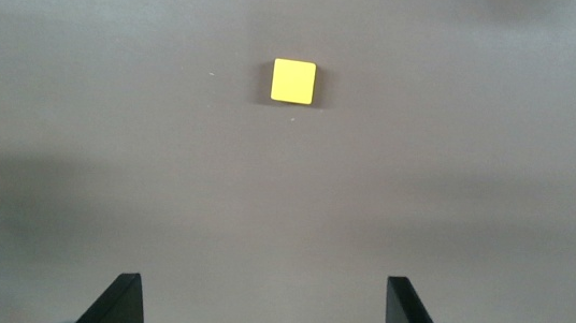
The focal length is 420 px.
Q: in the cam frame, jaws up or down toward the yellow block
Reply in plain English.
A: Up, as the camera sees it.
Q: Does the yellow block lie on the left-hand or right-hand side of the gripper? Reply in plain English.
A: Going by the photo, right.
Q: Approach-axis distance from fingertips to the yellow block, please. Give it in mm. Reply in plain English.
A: Around 352 millimetres forward.
